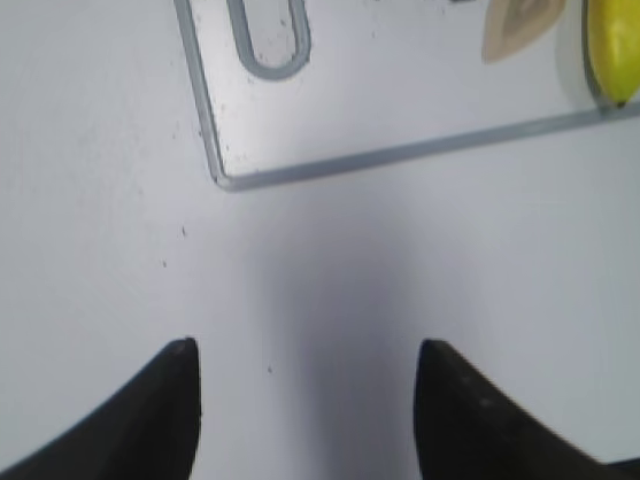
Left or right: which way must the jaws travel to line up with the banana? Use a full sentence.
Relative to my fingers, the banana is on my right.
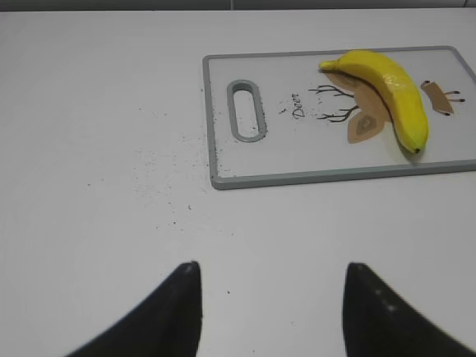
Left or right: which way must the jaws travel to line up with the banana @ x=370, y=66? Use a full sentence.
Relative to my fingers, the banana is on my right.
